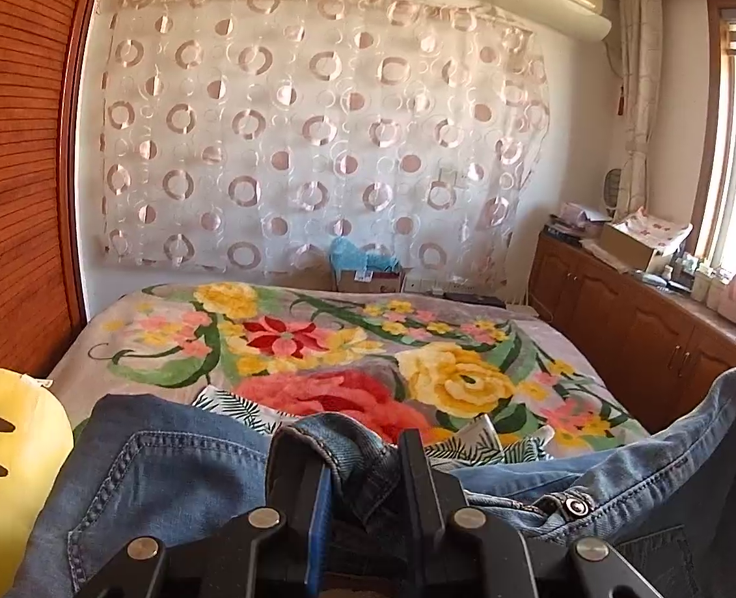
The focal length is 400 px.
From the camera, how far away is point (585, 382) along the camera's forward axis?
3.163 ft

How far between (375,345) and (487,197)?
1.207 m

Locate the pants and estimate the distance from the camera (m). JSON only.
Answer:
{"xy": [169, 486], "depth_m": 0.172}

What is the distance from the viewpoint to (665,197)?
1538 mm

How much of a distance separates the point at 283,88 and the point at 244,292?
38.56 inches

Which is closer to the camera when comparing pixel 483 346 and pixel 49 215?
pixel 49 215

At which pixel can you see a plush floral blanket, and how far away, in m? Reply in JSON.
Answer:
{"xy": [461, 388], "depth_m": 0.856}

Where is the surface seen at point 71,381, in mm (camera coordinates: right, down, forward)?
(-519, 128, 557)

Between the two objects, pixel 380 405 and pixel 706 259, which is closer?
pixel 380 405

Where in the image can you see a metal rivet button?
[575, 505]

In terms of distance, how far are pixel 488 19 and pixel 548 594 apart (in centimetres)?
211.2

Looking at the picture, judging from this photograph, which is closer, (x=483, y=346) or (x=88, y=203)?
(x=483, y=346)

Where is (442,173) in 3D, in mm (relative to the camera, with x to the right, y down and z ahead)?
(337, -582, 1780)

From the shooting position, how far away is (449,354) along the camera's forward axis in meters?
0.991

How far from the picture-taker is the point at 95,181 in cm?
144.7

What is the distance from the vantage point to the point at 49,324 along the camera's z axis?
0.700 m

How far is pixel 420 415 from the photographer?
2.419 feet

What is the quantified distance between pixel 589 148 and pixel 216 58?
188.0 centimetres

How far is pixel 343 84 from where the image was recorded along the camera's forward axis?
61.56 inches

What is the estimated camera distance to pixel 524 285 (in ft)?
6.753
